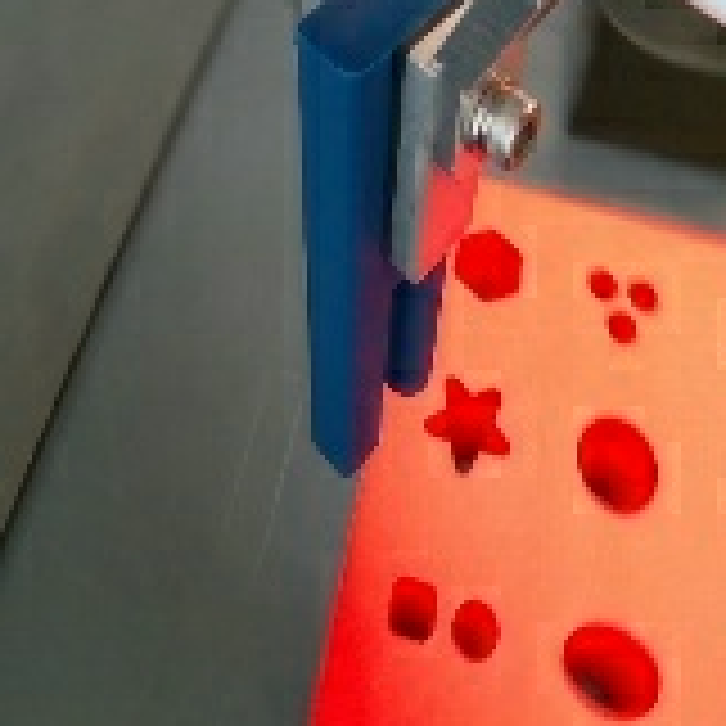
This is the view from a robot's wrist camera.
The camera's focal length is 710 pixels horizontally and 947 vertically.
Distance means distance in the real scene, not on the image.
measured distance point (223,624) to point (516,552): 135 millimeters
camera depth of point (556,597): 287 millimeters
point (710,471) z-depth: 312 millimeters
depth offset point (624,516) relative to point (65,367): -65 millimeters
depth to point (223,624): 325 millimeters
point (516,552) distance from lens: 294 millimeters
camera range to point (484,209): 369 millimeters
